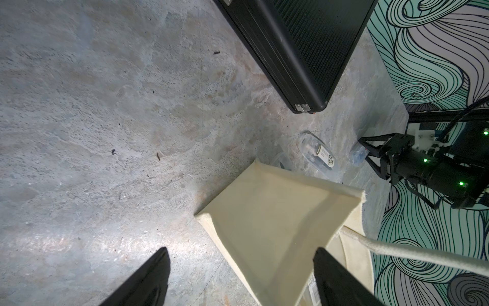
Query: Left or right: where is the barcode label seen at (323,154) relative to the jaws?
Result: right
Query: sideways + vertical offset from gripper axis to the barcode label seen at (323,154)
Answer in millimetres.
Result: right by 171 / down by 69
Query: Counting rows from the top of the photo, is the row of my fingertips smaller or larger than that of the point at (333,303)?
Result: smaller
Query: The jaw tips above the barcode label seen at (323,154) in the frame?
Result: no
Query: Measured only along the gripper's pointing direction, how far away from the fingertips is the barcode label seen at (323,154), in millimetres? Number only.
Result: 255
